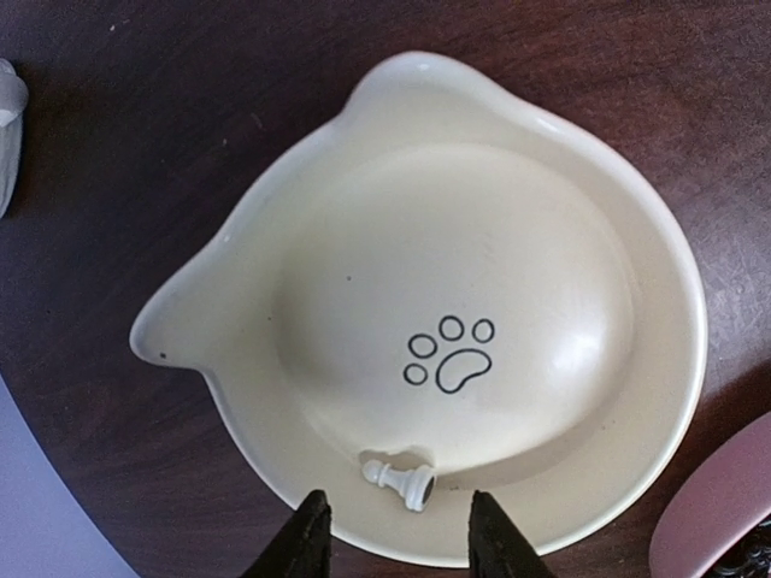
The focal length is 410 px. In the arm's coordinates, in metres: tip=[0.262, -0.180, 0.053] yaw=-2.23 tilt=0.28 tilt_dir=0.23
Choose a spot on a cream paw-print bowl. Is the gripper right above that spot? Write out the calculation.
Cream paw-print bowl: at (451, 288)
Where the gripper would land: (424, 438)
Offset right in the image ≈ 0.007 m
Offset up in the image ≈ 0.050 m
Image right, in the arm's axes = (cos(yaw), sin(yaw)) = (cos(-2.23), sin(-2.23)) = (-0.612, -0.790)
Image up, in the arm's axes = (-sin(yaw), cos(yaw)) = (0.790, -0.612)
Move = offset right × image right + offset up × image up = 0.007 × (-0.612, -0.790) + 0.050 × (0.790, -0.612) = (0.035, -0.036) m
New position = tip + move = (0.262, -0.180) + (0.035, -0.036) = (0.297, -0.216) m
Distance to move = √(0.035² + (-0.036)²) = 0.050 m
Lined up (within 0.02 m)? 0.050 ≥ 0.02, so no
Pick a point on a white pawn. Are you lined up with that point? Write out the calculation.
White pawn: at (413, 484)
Where the gripper would land: (424, 438)
Offset right in the image ≈ -0.002 m
Offset up in the image ≈ -0.013 m
Image right, in the arm's axes = (cos(yaw), sin(yaw)) = (cos(-2.23), sin(-2.23)) = (-0.612, -0.790)
Image up, in the arm's axes = (-sin(yaw), cos(yaw)) = (0.790, -0.612)
Move = offset right × image right + offset up × image up = -0.002 × (-0.612, -0.790) + (-0.013) × (0.790, -0.612) = (-0.009, 0.010) m
New position = tip + move = (0.262, -0.180) + (-0.009, 0.010) = (0.253, -0.170) m
Distance to move = √((-0.009)² + 0.010²) = 0.013 m
Lined up (within 0.02 m)? 0.013 < 0.02, so yes
